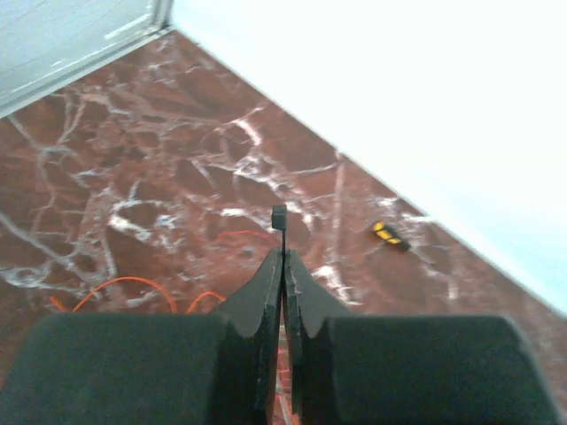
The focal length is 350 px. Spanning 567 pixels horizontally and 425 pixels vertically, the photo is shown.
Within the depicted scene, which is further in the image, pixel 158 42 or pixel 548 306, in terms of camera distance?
pixel 548 306

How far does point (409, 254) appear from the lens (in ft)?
2.144

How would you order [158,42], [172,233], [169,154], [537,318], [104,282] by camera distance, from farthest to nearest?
[537,318]
[158,42]
[169,154]
[172,233]
[104,282]

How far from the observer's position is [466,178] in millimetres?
695

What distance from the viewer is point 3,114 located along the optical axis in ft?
1.376

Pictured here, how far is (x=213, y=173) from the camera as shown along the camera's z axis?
52.9cm

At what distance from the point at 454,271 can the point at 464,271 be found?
0.120 feet

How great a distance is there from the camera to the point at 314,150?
2.227ft

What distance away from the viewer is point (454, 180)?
0.707 metres

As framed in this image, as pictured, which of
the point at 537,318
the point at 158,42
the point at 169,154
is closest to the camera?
the point at 169,154

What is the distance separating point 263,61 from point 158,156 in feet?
1.048

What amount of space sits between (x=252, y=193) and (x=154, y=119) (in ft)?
0.610

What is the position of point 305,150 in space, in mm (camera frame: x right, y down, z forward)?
(39, -120, 665)

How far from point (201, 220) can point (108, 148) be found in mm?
157

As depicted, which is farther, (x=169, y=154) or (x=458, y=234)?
(x=458, y=234)

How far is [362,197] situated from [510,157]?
27.9cm

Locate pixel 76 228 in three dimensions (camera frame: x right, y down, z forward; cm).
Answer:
(-23.7, 1.7, 39.1)

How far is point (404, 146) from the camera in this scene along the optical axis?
697mm

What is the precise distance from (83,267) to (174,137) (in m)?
0.238

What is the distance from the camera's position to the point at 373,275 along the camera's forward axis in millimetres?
580

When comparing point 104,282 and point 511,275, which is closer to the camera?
point 104,282

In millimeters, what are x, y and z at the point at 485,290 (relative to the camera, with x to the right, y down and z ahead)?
(417, 160, 712)

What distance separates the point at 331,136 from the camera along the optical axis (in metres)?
0.724
